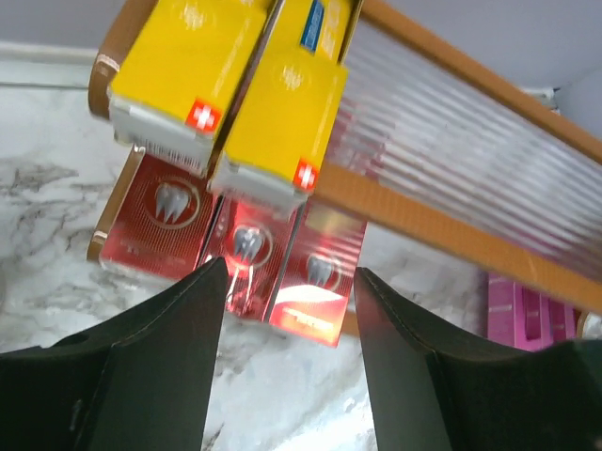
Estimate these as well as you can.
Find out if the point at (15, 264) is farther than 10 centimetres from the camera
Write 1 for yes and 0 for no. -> 1
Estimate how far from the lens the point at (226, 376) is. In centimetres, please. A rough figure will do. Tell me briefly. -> In camera coordinates, the point at (226, 376) has a depth of 29 centimetres.
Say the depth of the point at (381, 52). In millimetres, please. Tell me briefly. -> The point at (381, 52) sits 222 millimetres from the camera.
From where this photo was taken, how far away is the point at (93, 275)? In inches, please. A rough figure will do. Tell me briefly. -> From the lens, the point at (93, 275) is about 11 inches away.
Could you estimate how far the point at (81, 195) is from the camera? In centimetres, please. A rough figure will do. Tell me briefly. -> Measured from the camera, the point at (81, 195) is 28 centimetres away.
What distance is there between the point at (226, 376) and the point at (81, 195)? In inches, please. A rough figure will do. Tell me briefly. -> distance from the point at (226, 376) to the point at (81, 195) is roughly 7 inches
